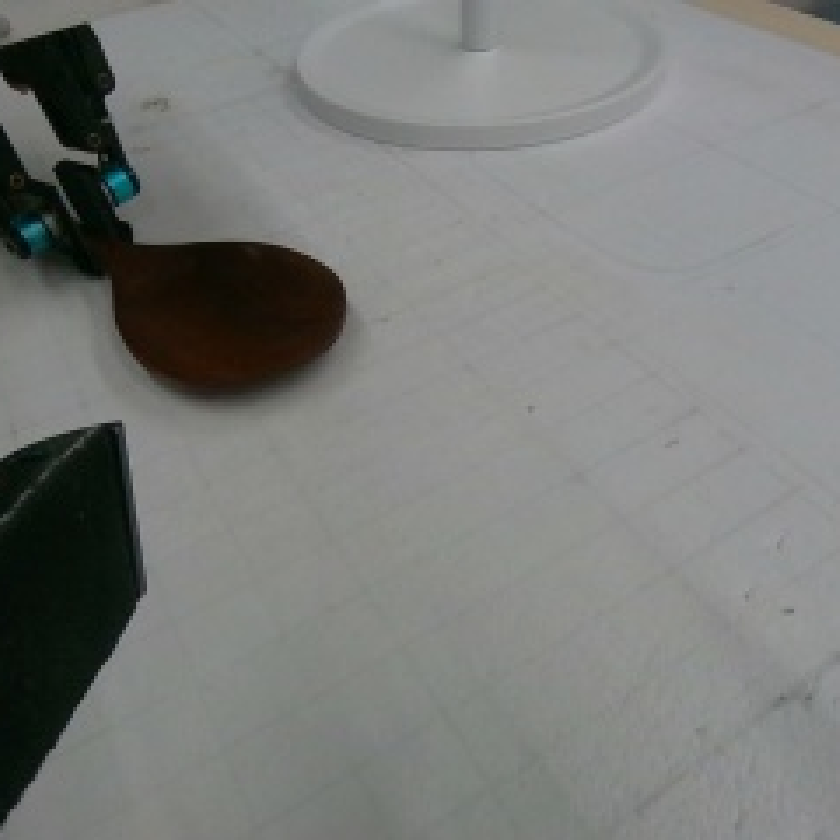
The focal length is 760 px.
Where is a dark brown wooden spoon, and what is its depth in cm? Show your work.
Location: (229, 306)
Edges: (118, 314), (346, 319)
Size in pixels = √((346 - 118)² + (319 - 314)²) = 228 px
Actual size ≈ 8.5 cm
Depth = focal length × actual size / size in pixels = 760 × 8.5 / 228 = 28.3 cm
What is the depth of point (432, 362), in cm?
26.4
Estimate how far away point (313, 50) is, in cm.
44.3
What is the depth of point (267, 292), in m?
0.280
